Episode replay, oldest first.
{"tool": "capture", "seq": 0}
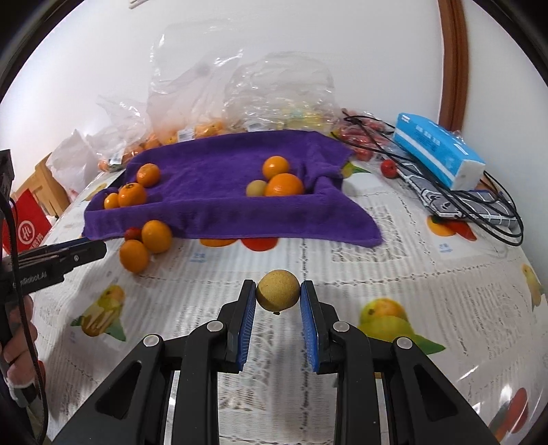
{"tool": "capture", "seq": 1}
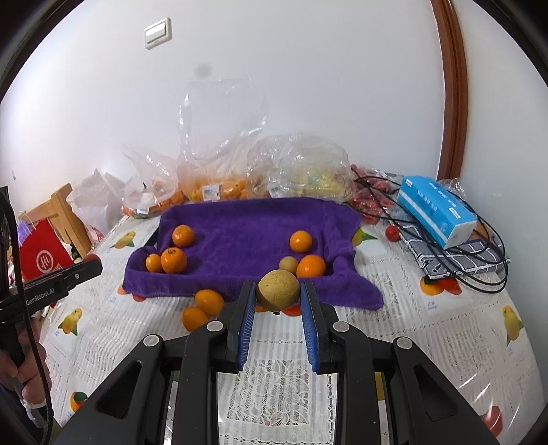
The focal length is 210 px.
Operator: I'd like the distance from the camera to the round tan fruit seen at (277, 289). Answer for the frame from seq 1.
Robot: 4.4 inches.
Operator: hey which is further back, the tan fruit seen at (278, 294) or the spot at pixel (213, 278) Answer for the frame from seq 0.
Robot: The spot at pixel (213, 278).
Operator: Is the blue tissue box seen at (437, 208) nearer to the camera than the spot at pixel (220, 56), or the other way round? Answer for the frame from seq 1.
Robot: The blue tissue box seen at (437, 208).
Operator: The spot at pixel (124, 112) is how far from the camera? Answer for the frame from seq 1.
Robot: 17.9 inches.
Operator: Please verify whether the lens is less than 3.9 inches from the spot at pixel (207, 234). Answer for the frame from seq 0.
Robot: No.
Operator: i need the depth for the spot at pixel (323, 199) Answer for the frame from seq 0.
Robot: 6.9 inches.
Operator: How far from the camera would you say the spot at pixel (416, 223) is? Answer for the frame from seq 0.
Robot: 7.7 inches.
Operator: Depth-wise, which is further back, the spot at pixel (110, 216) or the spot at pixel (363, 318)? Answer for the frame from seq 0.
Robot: The spot at pixel (110, 216).
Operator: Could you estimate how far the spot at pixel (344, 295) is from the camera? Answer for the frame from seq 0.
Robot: 6.0 inches.
